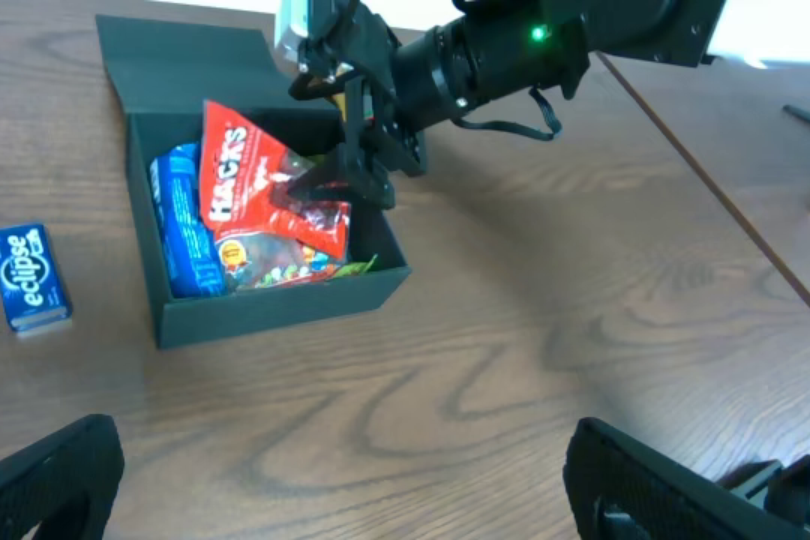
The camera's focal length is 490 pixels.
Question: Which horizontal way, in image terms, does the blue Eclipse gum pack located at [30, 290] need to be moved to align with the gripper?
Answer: right

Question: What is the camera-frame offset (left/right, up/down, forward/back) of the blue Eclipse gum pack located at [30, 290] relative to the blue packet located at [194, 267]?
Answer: 4.4 inches to the left, 0.6 inches down and 1.1 inches back

